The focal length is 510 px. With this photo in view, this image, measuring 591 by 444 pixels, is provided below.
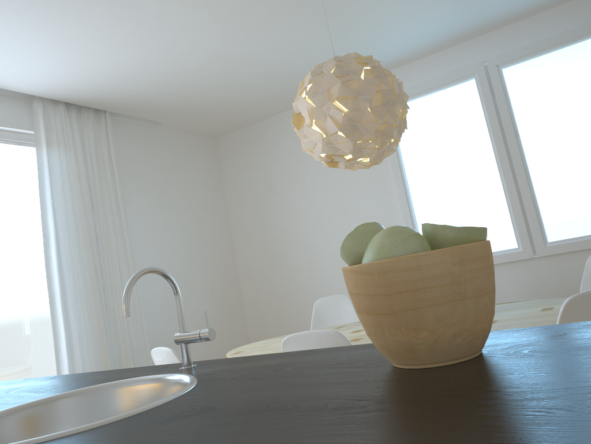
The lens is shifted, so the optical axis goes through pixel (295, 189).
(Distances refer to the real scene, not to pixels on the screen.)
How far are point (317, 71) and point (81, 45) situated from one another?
1527 millimetres

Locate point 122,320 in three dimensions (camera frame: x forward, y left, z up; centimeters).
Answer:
(386, 131, -99)

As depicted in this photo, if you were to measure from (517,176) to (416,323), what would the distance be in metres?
3.64

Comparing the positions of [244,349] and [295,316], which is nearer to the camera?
[244,349]

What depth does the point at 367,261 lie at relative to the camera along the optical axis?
26.2 inches

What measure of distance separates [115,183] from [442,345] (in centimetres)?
393

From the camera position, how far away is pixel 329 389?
624mm

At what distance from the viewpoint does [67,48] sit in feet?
10.3

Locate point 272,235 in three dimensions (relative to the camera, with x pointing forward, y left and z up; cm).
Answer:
(511, 23, -46)

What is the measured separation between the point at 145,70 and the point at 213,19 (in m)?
0.78

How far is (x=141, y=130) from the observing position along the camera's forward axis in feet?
15.2

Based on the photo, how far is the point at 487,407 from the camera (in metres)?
0.45

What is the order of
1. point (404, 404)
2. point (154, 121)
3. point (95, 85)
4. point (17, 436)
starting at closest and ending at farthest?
point (404, 404) < point (17, 436) < point (95, 85) < point (154, 121)

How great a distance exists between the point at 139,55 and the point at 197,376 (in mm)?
2889

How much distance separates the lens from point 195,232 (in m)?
4.92

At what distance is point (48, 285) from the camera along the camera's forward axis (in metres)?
3.51

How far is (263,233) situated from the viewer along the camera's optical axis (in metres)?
5.17

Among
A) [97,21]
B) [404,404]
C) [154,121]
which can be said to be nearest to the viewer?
[404,404]

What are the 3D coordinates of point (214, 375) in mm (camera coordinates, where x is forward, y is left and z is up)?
(892, 141, -324)

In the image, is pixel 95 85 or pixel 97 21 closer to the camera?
pixel 97 21

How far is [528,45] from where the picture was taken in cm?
395

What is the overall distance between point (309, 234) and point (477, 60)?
212cm

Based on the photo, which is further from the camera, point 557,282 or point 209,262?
point 209,262
